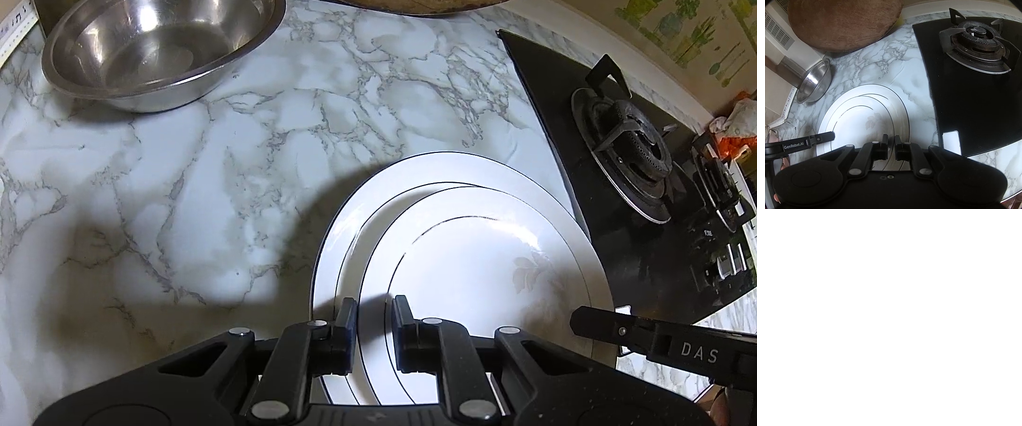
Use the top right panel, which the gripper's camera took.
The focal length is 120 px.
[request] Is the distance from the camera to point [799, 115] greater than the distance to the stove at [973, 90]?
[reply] Yes.
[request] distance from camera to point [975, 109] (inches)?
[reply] Somewhere near 6 inches.
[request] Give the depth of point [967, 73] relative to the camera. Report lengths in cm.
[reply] The camera is 18 centimetres from point [967, 73].
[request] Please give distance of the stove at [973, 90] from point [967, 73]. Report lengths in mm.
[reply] Roughly 39 millimetres.
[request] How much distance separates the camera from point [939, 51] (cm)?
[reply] It's about 23 centimetres away.
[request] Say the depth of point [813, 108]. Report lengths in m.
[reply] The depth is 0.35 metres.
